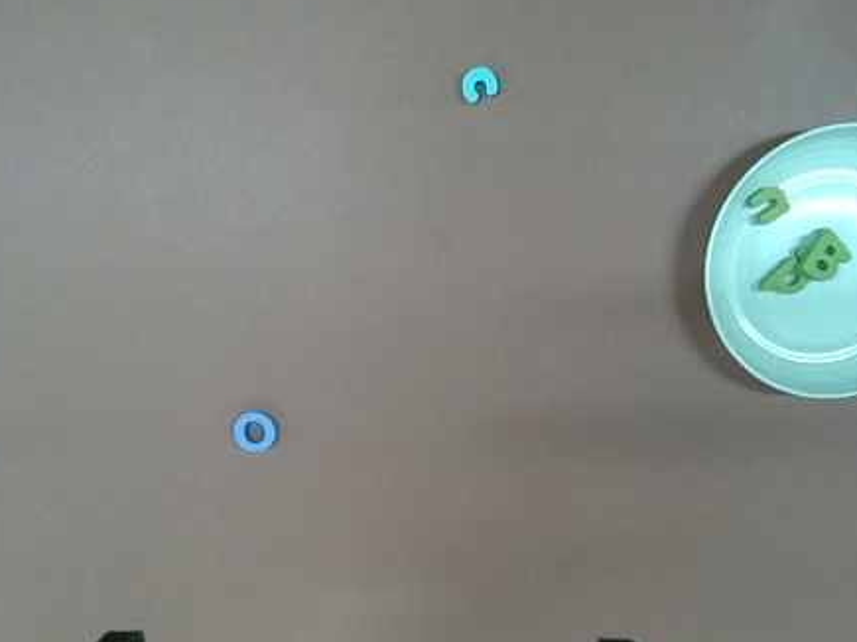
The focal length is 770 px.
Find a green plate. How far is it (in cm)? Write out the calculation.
Position in the image: (844, 239)
Opposite edges: (843, 125), (843, 394)
Span in pixels = 394 - 125 = 269 px
Actual span: about 19.7 cm
Distance = focal length * actual span / span in pixels = 770 * 19.7 / 269 = 56.4 cm
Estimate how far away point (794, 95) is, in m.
0.549
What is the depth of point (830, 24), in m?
0.539
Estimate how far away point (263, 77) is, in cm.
55.3
